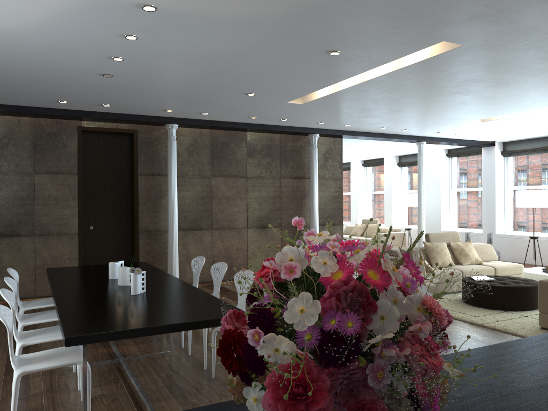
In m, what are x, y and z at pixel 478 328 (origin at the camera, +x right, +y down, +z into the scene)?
(2.43, 1.46, 5.64)

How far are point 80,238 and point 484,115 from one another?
23.7 feet

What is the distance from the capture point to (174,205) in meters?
8.34

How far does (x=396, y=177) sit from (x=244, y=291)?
1179cm

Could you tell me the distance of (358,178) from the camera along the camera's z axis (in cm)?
1705

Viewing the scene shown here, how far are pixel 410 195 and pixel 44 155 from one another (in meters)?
9.30

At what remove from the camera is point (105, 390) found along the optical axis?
3.84m

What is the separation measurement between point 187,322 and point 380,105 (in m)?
5.30

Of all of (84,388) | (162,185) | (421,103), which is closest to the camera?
(84,388)

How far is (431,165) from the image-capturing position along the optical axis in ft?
45.6

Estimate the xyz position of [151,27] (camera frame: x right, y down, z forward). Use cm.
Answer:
(-103, -150, 399)

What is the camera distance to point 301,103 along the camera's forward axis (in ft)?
23.5

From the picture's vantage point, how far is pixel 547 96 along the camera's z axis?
22.2ft

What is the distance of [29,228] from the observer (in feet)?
24.9

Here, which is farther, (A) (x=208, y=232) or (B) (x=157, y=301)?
(A) (x=208, y=232)

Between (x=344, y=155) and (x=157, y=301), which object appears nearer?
(x=157, y=301)

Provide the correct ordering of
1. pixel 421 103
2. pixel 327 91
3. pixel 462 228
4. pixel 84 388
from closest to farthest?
1. pixel 84 388
2. pixel 327 91
3. pixel 421 103
4. pixel 462 228

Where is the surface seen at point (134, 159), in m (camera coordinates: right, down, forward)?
(-2.46, -0.81, 8.36)

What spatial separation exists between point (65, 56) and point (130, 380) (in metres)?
3.20

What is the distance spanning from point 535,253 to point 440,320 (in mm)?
10723

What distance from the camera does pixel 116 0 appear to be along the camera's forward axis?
3464mm

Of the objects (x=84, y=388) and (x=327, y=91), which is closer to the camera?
(x=84, y=388)

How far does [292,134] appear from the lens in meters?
9.69
